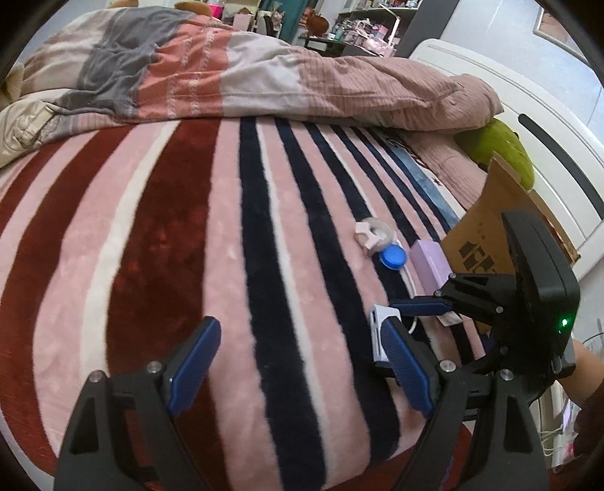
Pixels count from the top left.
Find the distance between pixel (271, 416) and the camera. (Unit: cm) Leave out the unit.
11.9
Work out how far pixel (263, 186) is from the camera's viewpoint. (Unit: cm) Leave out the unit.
25.5
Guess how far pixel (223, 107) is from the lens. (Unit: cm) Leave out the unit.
32.9
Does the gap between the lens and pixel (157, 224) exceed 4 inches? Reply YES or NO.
YES.
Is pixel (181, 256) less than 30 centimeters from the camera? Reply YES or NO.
YES.
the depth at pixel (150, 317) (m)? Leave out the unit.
0.130
